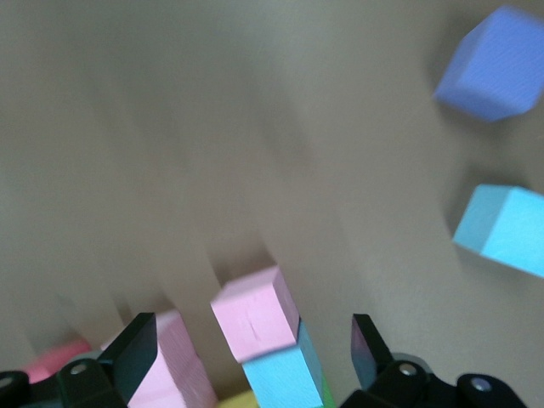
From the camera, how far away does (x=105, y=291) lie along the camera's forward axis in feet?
1.273

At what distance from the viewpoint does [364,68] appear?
327mm

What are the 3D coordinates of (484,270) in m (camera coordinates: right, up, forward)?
(0.214, -0.064, 0.333)

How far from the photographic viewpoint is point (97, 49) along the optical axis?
0.358 meters

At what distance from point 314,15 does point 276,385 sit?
36.2cm

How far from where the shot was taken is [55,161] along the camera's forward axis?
37.8cm

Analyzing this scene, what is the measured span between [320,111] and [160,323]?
287mm

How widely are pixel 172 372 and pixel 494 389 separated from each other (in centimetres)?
30.8

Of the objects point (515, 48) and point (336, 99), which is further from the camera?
point (336, 99)

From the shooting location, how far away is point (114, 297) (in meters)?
0.388

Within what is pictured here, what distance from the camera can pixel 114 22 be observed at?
1.156 ft

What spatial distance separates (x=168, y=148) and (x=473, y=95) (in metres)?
0.298

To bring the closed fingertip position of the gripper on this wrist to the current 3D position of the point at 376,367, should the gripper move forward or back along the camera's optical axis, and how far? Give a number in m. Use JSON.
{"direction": "back", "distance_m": 0.051}

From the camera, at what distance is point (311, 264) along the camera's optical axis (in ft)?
1.165

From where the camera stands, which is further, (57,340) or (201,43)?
(57,340)

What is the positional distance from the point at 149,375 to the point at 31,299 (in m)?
0.198

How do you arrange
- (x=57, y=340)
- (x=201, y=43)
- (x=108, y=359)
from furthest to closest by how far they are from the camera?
(x=57, y=340) > (x=201, y=43) > (x=108, y=359)

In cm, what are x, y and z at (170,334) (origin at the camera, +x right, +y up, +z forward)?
(-11.0, -13.4, 34.6)

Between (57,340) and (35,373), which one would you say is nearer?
(35,373)

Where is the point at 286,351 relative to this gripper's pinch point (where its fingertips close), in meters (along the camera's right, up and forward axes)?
(0.021, -0.071, 0.141)

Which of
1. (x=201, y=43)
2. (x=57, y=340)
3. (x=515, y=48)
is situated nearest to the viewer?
(x=515, y=48)

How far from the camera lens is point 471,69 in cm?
26.0

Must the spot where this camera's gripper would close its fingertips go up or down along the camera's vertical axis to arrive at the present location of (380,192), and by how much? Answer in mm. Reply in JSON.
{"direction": "up", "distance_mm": 78}

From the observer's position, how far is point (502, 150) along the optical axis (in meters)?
0.319

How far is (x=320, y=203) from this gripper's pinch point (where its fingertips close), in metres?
0.203

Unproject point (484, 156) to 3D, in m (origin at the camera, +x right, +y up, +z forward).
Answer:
(0.206, 0.050, 0.322)

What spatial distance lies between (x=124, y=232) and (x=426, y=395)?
0.356 meters
